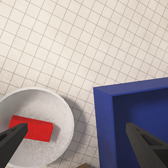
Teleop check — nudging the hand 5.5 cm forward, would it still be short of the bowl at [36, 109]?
yep
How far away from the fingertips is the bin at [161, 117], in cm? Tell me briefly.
22.6 cm away.
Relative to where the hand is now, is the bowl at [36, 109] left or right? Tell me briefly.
Left, no doubt.
